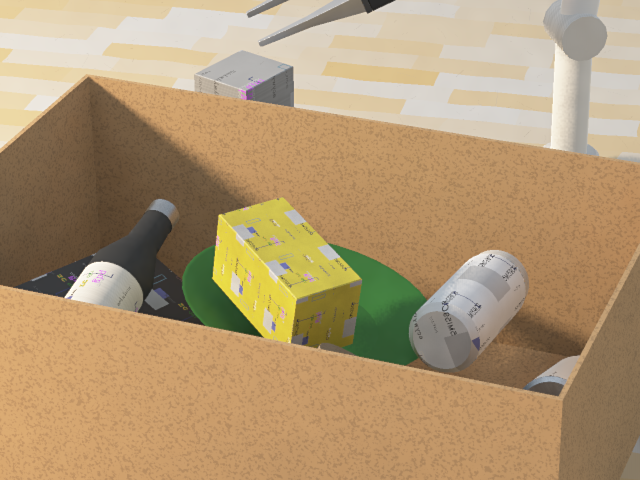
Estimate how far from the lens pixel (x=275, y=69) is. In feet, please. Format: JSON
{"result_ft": 6.9}
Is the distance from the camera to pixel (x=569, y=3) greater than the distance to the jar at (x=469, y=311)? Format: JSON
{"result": true}
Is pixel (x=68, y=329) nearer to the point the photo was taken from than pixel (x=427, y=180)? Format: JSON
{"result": true}
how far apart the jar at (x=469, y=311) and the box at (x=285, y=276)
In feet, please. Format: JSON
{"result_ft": 0.5}
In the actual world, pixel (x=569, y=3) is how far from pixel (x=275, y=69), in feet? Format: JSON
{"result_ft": 1.2}
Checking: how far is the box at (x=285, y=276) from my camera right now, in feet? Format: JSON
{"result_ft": 5.8}
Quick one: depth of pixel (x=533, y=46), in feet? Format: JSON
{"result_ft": 8.8}
